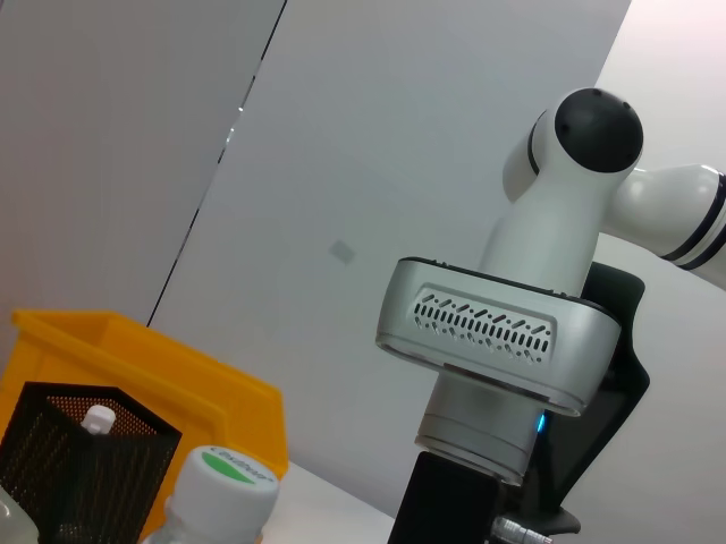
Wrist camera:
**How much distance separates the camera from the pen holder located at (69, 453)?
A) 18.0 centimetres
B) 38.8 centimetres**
B) 38.8 centimetres

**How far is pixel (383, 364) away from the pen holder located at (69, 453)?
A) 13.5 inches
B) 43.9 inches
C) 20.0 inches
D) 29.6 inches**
C) 20.0 inches

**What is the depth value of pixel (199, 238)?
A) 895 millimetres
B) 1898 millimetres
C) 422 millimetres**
A) 895 millimetres

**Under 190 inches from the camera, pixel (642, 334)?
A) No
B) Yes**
B) Yes

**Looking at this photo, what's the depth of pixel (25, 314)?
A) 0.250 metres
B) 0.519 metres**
B) 0.519 metres

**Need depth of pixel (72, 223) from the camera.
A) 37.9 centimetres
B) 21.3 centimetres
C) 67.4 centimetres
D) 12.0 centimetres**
C) 67.4 centimetres

